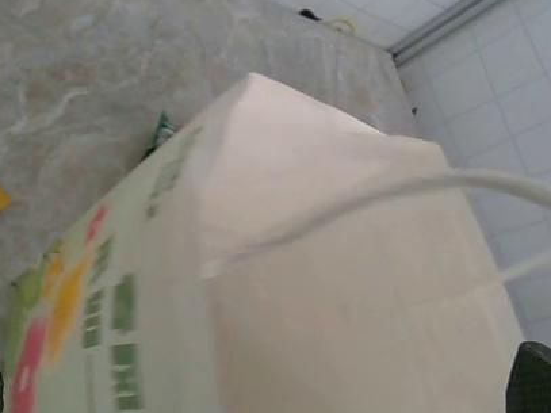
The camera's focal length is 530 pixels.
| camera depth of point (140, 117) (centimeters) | 48 |
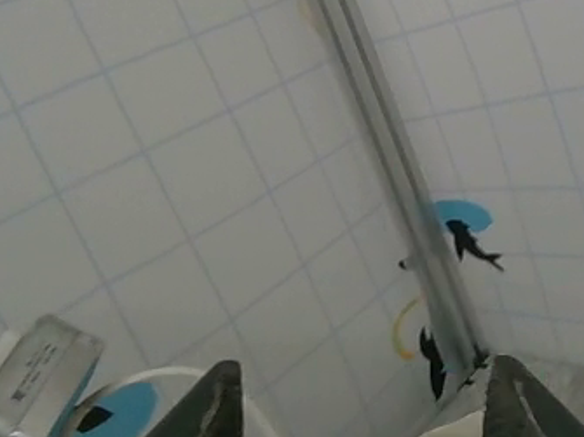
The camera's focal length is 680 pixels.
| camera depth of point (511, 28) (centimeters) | 57 |
